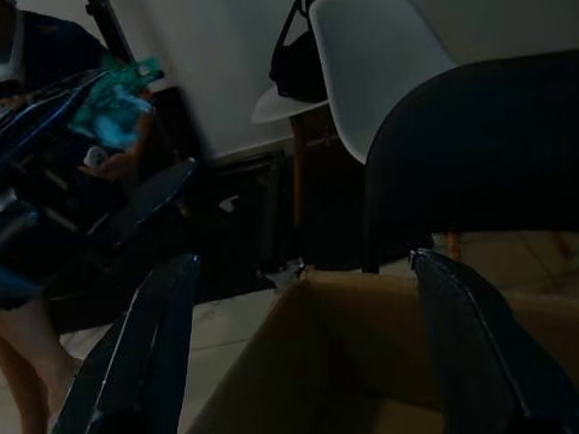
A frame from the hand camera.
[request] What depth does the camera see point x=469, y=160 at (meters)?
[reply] Somewhere near 0.501 m.
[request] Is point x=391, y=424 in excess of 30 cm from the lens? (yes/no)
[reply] yes
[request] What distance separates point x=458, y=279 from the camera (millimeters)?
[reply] Somewhere near 92 mm.
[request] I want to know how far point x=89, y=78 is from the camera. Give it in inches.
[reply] Its depth is about 8.8 in.
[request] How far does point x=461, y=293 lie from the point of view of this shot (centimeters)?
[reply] I'd say 8.9 cm.
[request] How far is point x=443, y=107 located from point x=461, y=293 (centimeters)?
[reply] Around 46.0 cm.
